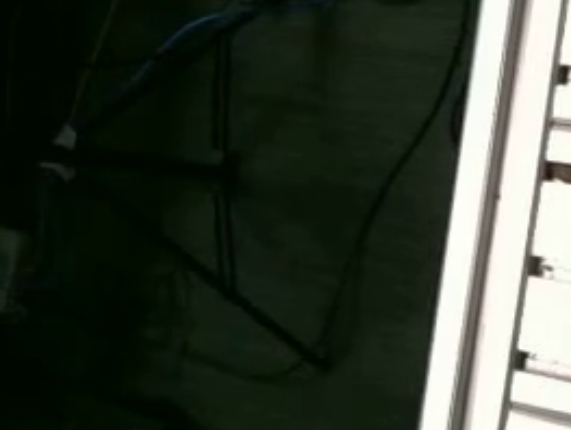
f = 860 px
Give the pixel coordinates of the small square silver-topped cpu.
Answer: Not in this picture
